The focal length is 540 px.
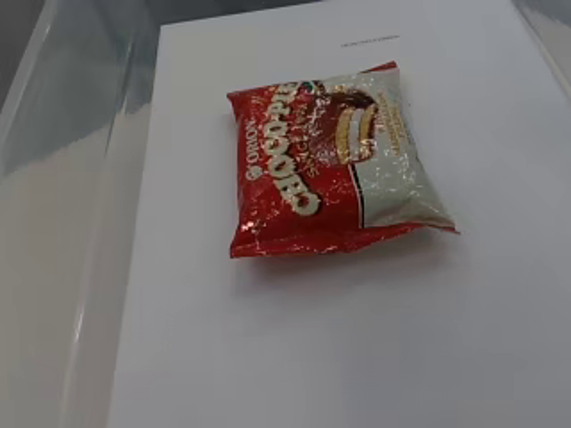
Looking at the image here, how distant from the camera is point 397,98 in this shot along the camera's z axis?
27.1 centimetres

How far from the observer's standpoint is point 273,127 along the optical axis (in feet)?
0.842

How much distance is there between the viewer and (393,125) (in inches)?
9.96

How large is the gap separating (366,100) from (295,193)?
0.069 m

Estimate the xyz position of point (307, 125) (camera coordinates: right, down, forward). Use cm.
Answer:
(0.9, -4.2, 25.4)

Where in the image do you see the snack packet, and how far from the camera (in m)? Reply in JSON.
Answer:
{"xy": [334, 161], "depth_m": 0.238}

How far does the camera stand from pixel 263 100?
27.3 centimetres

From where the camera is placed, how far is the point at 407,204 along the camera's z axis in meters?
0.222

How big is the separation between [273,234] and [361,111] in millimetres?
79

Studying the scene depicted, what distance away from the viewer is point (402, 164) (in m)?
0.235

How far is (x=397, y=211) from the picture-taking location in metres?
0.222

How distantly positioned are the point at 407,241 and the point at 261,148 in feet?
0.256

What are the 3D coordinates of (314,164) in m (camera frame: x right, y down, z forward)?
(0.012, -0.022, 0.237)

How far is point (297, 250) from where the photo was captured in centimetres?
22.0
